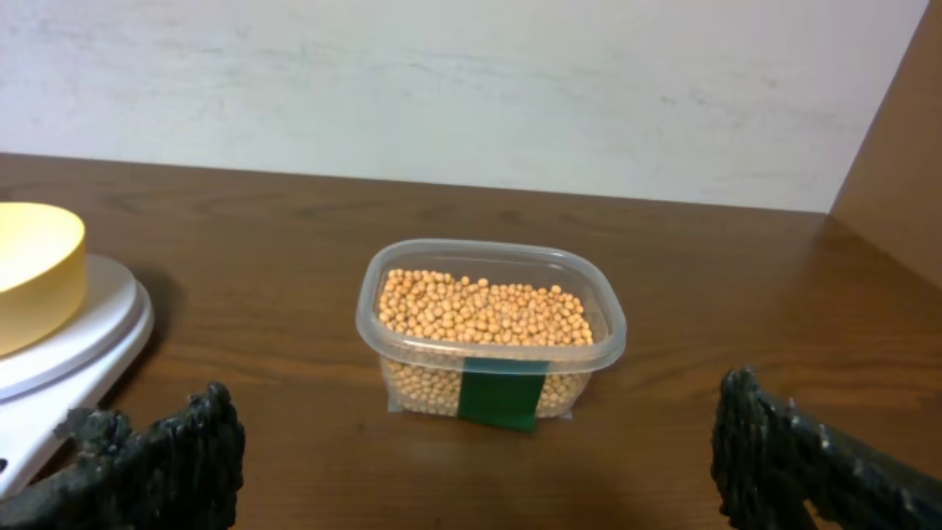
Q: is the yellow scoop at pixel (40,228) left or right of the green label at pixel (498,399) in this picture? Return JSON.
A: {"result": "left"}
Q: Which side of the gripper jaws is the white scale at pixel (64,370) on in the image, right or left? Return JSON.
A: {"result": "left"}
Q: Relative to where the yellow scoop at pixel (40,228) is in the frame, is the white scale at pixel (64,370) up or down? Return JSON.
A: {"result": "down"}
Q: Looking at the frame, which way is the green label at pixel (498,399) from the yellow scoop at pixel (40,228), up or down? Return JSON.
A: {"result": "down"}
